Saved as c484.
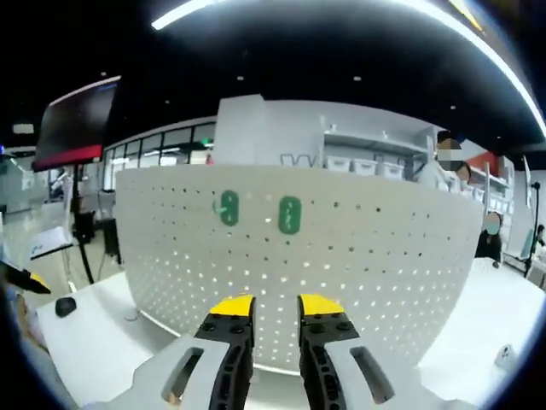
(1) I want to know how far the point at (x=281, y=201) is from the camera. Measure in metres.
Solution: 0.21
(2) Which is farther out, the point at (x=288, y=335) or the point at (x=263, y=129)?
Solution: point at (x=263, y=129)
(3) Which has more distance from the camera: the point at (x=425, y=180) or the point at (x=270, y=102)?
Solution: point at (x=270, y=102)
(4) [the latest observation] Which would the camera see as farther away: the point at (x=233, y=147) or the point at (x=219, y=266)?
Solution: point at (x=233, y=147)
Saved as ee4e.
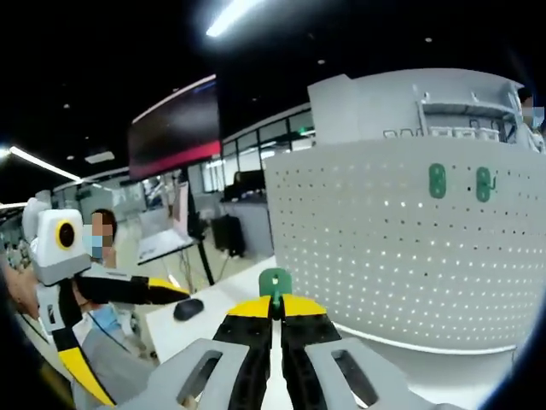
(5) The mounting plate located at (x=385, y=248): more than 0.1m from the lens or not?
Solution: Yes
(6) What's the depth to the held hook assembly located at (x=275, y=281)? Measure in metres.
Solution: 0.13
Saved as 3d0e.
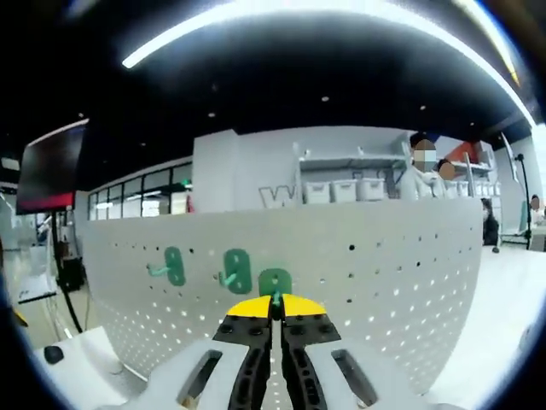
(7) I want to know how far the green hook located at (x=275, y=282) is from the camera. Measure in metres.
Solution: 0.13
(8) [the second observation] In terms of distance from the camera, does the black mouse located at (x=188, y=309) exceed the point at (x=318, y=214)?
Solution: Yes
